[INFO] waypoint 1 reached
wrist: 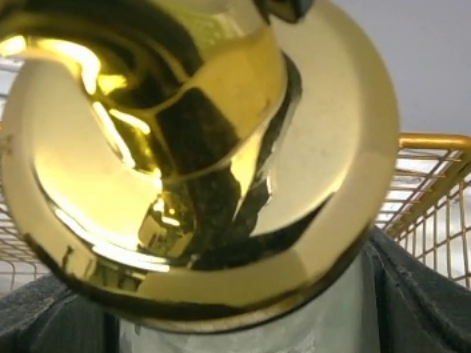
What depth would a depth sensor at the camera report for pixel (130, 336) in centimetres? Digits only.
10.5
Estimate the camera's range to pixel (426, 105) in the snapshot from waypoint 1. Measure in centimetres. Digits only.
33.9
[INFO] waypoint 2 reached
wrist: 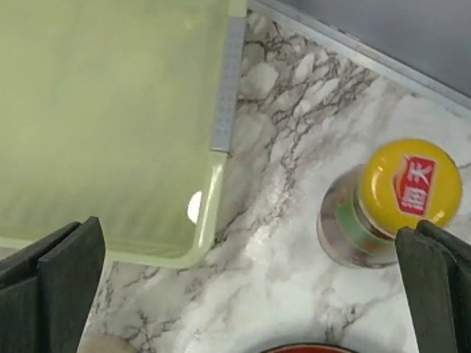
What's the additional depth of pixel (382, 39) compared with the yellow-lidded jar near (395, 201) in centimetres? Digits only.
23.3
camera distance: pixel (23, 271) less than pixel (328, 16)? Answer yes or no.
Yes.
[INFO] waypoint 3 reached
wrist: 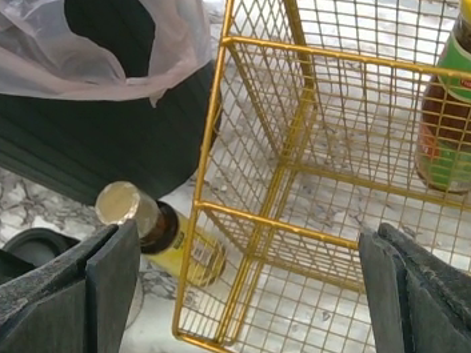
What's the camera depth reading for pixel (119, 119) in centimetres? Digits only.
34.6
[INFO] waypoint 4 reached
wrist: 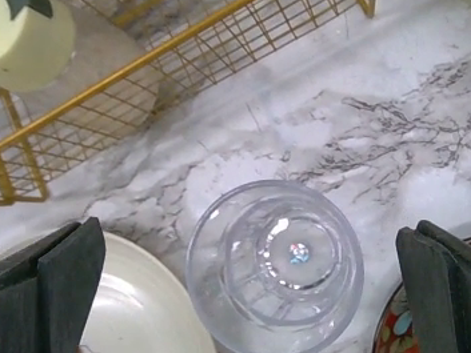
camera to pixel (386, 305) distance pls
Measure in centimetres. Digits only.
29.3
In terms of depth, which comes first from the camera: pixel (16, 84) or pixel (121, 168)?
pixel (16, 84)
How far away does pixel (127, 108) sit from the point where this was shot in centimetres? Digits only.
28.1
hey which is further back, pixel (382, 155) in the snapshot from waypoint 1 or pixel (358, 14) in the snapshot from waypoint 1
pixel (358, 14) in the snapshot from waypoint 1
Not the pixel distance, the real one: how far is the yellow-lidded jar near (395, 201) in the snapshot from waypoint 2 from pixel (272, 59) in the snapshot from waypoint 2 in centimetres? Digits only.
23.5
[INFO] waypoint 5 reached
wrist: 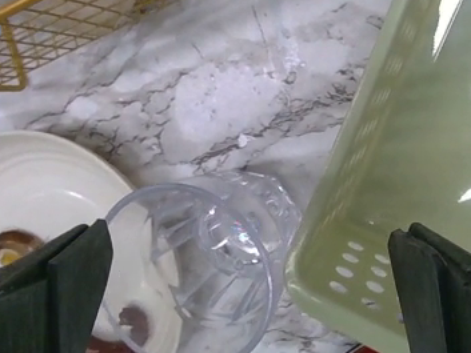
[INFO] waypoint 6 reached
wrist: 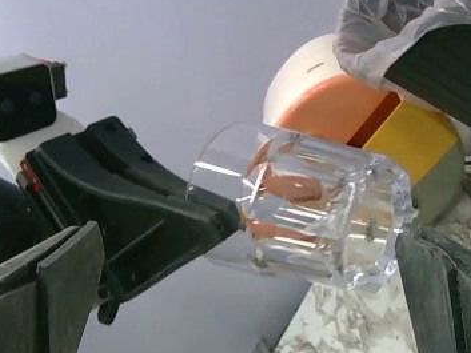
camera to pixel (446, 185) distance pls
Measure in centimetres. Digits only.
60.8
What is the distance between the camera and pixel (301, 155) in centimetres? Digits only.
25.1
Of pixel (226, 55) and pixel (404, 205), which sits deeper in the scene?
pixel (226, 55)
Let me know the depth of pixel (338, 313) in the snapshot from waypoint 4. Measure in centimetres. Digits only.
24.9
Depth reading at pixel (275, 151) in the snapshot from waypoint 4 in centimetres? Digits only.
33.5
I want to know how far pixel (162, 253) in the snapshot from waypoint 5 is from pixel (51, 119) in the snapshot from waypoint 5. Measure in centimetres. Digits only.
11.2
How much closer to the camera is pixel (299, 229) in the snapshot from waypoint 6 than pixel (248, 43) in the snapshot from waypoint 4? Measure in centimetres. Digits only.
10.7
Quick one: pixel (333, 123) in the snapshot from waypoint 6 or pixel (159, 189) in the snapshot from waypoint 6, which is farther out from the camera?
pixel (333, 123) in the snapshot from waypoint 6
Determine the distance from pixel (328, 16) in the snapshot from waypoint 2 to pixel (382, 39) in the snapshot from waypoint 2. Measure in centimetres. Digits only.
4.6
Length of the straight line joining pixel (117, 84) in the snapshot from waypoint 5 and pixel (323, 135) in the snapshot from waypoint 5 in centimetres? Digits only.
12.8
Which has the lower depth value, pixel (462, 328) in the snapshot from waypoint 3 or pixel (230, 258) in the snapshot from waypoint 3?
pixel (462, 328) in the snapshot from waypoint 3
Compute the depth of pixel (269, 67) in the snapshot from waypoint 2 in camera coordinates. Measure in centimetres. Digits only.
37.7
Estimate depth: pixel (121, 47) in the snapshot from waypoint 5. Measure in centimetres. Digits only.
31.2
